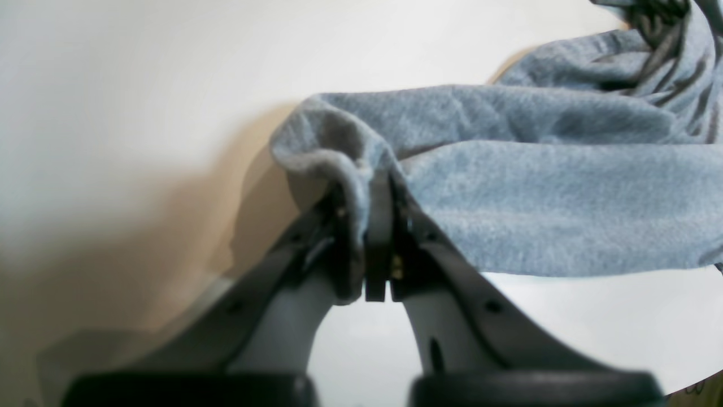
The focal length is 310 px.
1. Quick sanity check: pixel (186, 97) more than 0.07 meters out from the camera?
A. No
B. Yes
B
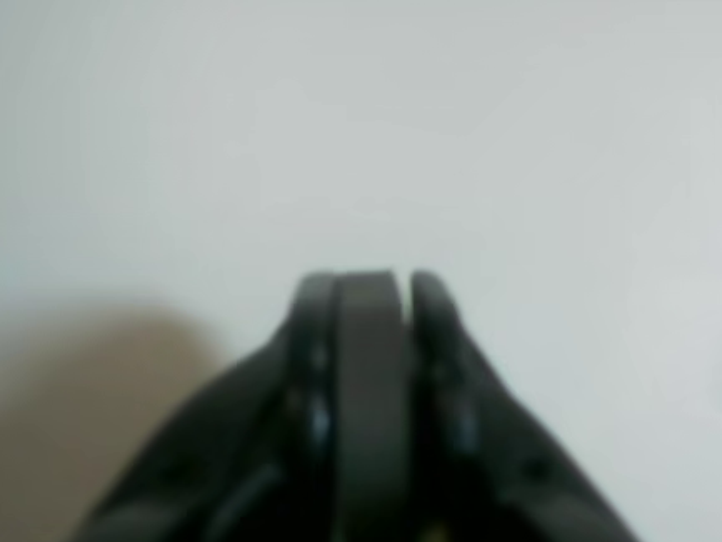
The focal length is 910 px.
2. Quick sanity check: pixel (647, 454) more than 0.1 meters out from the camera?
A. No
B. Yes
B
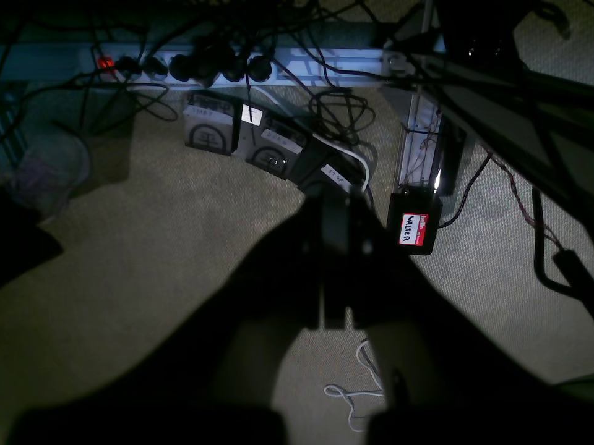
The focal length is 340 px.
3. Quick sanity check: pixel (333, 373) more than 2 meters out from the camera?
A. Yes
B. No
B
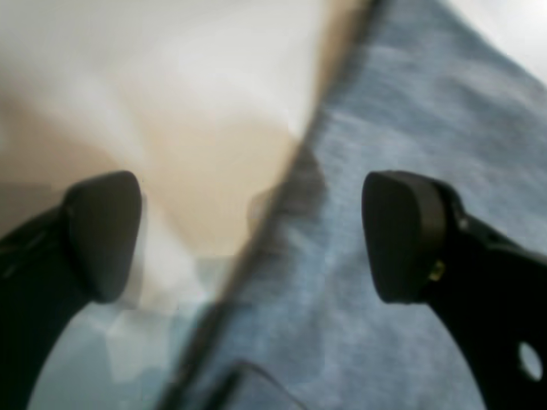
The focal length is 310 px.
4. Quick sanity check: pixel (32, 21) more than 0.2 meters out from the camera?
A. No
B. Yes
A
